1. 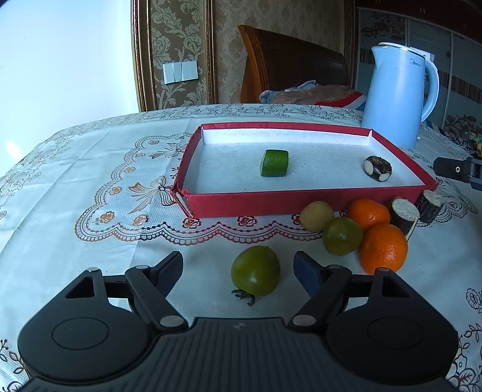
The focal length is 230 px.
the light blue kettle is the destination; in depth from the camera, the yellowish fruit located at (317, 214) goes farther
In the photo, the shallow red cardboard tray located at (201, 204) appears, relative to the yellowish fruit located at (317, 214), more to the left.
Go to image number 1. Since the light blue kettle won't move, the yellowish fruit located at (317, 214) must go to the right in the image to meet it.
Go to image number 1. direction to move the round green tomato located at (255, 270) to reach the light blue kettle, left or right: right
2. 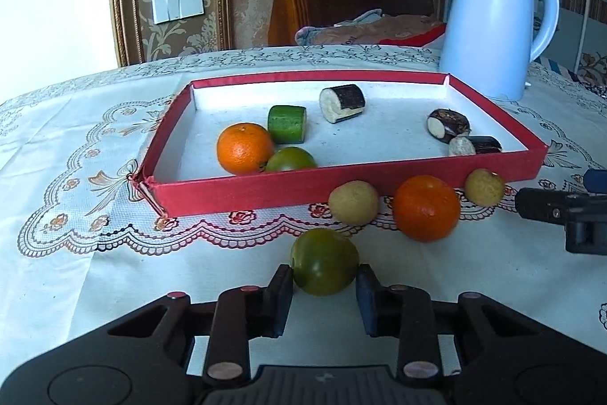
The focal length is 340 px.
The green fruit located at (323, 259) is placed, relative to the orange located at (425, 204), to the left in this shot.
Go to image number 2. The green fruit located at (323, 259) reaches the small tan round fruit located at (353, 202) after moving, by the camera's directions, 2 centimeters right, 2 centimeters up and 5 centimeters forward.
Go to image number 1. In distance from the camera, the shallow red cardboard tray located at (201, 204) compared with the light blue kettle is closer.
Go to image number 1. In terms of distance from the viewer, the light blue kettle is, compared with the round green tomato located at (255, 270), farther.
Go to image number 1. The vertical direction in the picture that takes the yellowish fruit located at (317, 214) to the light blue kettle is up.
